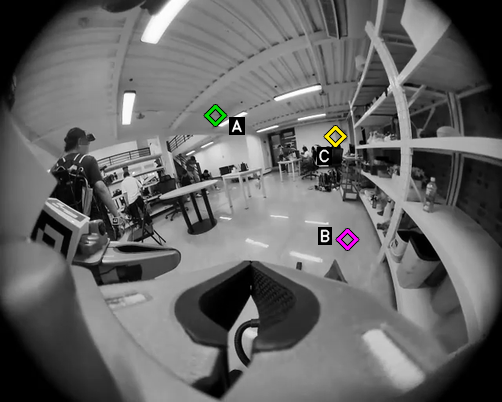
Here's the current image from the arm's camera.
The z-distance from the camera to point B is 3.6 feet.
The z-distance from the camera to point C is 15.5 feet.
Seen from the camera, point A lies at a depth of 11.1 feet.
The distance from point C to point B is 19.6 feet.
